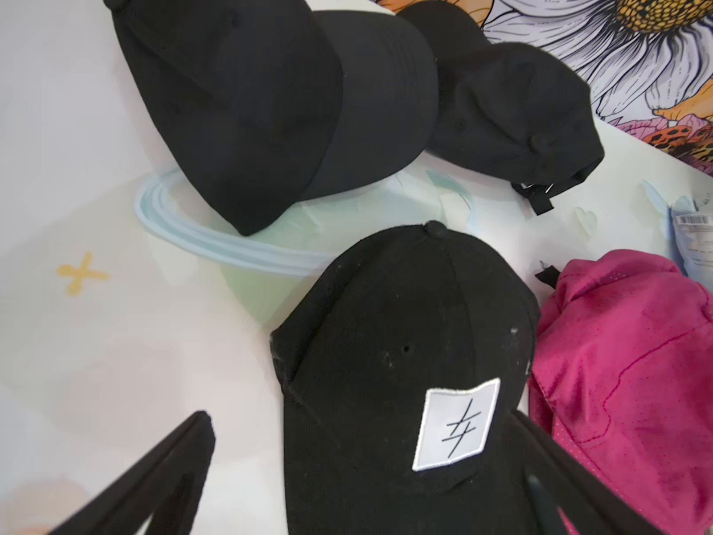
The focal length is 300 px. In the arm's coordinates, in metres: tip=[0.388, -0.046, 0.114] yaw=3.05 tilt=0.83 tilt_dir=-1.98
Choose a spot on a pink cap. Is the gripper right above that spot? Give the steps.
Pink cap: at (650, 385)
Spot straight below the gripper: (312, 398)
Gap right in the picture ≈ 0.255 m
Gap up in the picture ≈ 0.000 m
Picture right, in the arm's axes = (cos(yaw), sin(yaw)) = (cos(3.05), sin(3.05)) = (-0.996, 0.091)
Picture up, in the arm's axes = (-sin(yaw), cos(yaw)) = (-0.091, -0.996)
Move = gap right × picture right + gap up × picture up = 0.255 × (-0.996, 0.091) + 0.000 × (-0.091, -0.996) = (-0.254, 0.023) m
Goal = tip + move = (0.388, -0.046) + (-0.254, 0.023) = (0.134, -0.023) m
Length of the move = √((-0.254)² + 0.023²) = 0.255 m
Lined up (within 0.02 m)? 0.255 ≥ 0.02, so no
